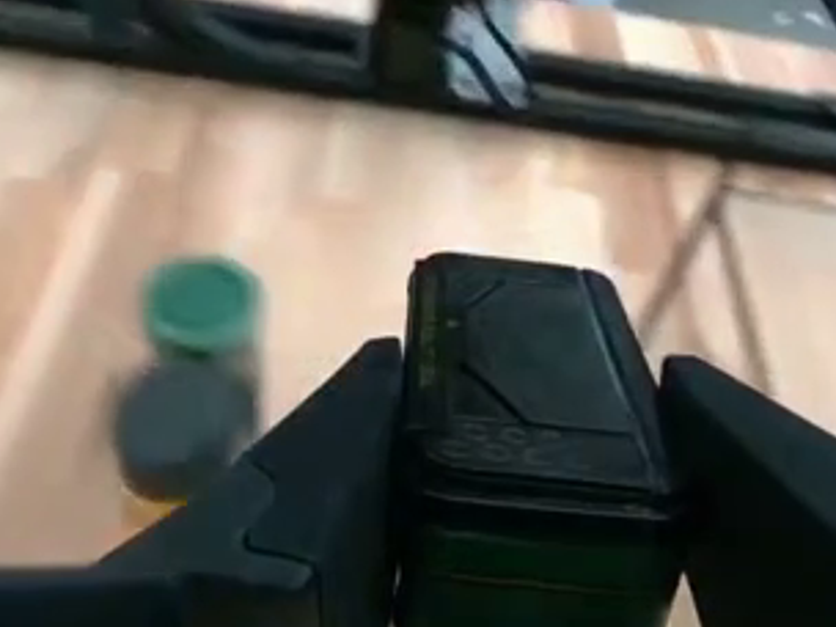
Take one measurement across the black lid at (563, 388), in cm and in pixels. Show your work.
Actual size ≈ 2.7 cm
Edge pixels: (407, 379), (652, 394)
Apparent size = sqrt((652 - 407)^2 + (394 - 379)^2) = 245 px
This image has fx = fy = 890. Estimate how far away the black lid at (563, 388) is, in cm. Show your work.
Distance = focal length * actual size / apparent size = 890 * 2.7 / 245 = 9.8 cm
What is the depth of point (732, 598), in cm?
8.2
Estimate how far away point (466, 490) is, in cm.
8.5
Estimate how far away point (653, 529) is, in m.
0.085
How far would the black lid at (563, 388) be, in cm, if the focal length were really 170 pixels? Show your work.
Distance = focal length * actual size / apparent size = 170 * 2.7 / 245 = 1.9 cm
